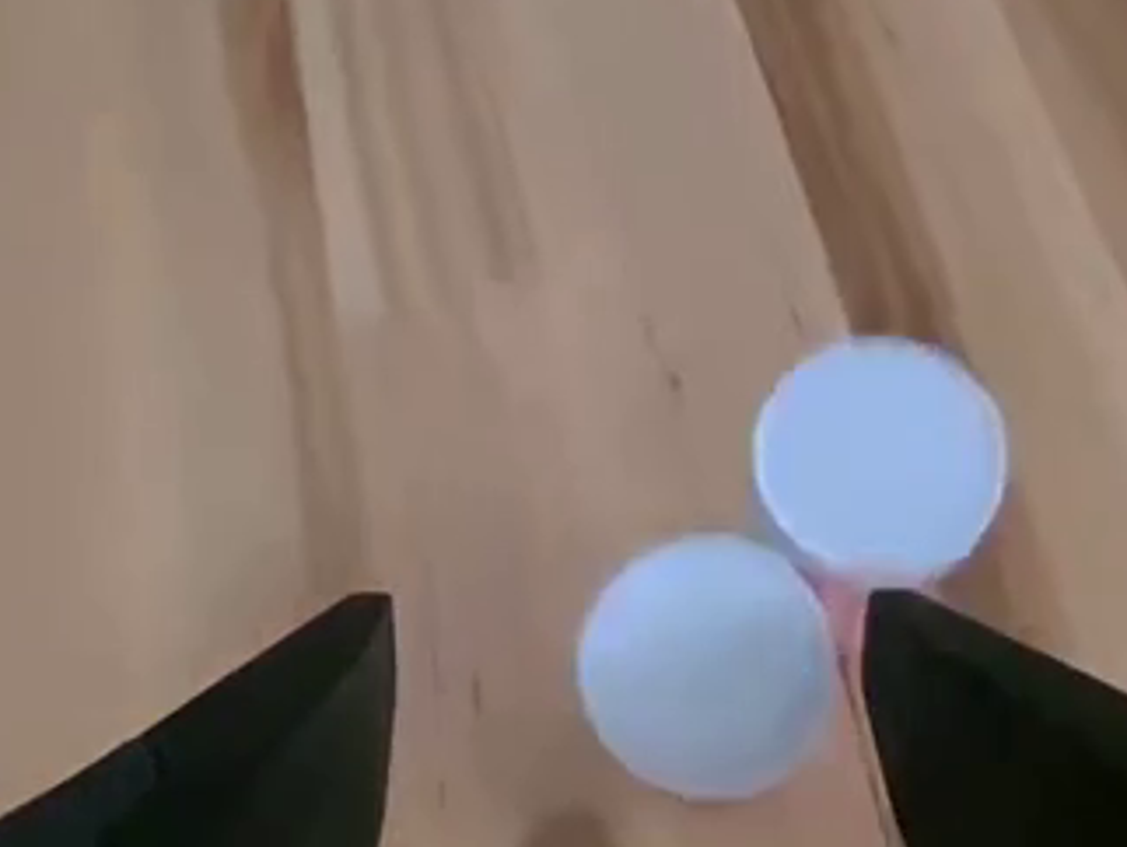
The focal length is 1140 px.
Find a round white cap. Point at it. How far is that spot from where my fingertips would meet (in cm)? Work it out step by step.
Where the fingertips would meet: pixel (649, 637), depth ≈ 10.9 cm
Round white cap: pixel (705, 649), depth ≈ 11.6 cm
Forward = object depth − fingertip depth = 11.6 − 10.9 = 0.7 cm
Right of the fingertips ≈ 0.6 cm
Down from the fingertips ≈ 0.2 cm
Total distance = √(forward² + right² + down²) = √(0.7² + 0.6² + 0.2²) = 0.9 cm
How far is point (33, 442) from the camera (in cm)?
21.2
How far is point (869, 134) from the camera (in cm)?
19.9
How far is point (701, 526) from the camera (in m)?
0.181
